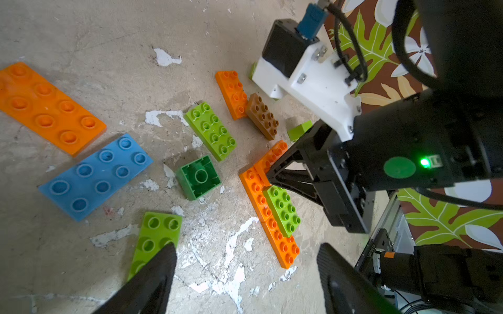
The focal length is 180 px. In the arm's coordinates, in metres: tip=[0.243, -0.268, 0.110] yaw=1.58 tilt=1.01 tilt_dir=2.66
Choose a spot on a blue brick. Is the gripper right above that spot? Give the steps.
Blue brick: at (81, 189)
Going straight down, the gripper lands at: (187, 242)
Offset right in the picture ≈ -0.086 m
Offset up in the picture ≈ 0.037 m
Picture right, in the arm's axes = (cos(yaw), sin(yaw)) = (cos(1.58), sin(1.58)) = (-0.009, 1.000)
Picture up, in the arm's axes = (-sin(yaw), cos(yaw)) = (-1.000, -0.009)
Move = offset right × picture right + offset up × picture up = -0.086 × (-0.009, 1.000) + 0.037 × (-1.000, -0.009) = (-0.036, -0.086) m
Target = tip + move = (0.243, -0.268) + (-0.036, -0.086) = (0.207, -0.354) m
Length of the move = √((-0.036)² + (-0.086)²) = 0.093 m
Lined up (within 0.02 m)? 0.093 ≥ 0.02, so no
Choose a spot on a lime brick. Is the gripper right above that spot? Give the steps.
Lime brick: at (276, 195)
Going straight down, the gripper lands at: (187, 242)
Offset right in the picture ≈ 0.099 m
Offset up in the picture ≈ 0.048 m
Picture right, in the arm's axes = (cos(yaw), sin(yaw)) = (cos(1.58), sin(1.58)) = (-0.009, 1.000)
Picture up, in the arm's axes = (-sin(yaw), cos(yaw)) = (-1.000, -0.009)
Move = offset right × picture right + offset up × picture up = 0.099 × (-0.009, 1.000) + 0.048 × (-1.000, -0.009) = (-0.049, 0.099) m
Target = tip + move = (0.243, -0.268) + (-0.049, 0.099) = (0.194, -0.169) m
Length of the move = √((-0.049)² + 0.099²) = 0.110 m
Lined up (within 0.02 m)? 0.110 ≥ 0.02, so no
